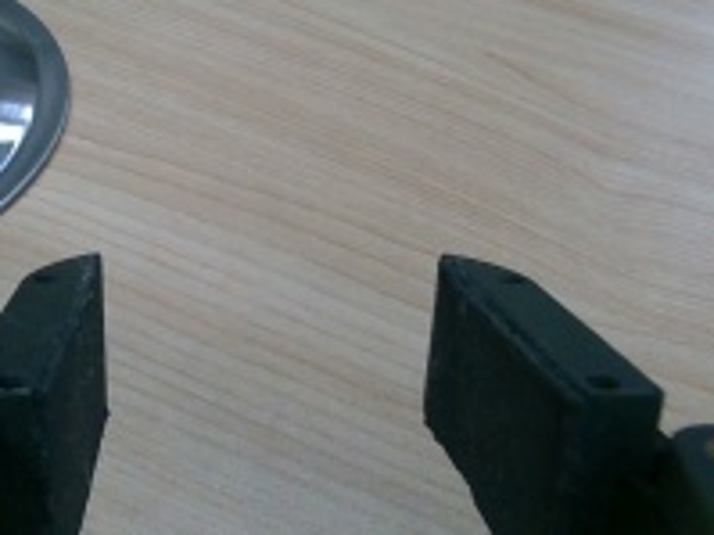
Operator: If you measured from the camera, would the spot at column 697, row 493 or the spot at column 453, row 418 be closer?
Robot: the spot at column 697, row 493
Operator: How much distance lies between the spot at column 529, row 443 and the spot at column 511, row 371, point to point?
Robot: 0.3 inches
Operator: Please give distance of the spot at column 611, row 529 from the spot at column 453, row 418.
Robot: 1.0 inches
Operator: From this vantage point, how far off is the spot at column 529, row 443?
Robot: 3.3 inches
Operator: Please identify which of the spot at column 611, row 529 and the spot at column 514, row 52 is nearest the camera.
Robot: the spot at column 611, row 529
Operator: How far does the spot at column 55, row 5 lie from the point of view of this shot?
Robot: 10.4 inches
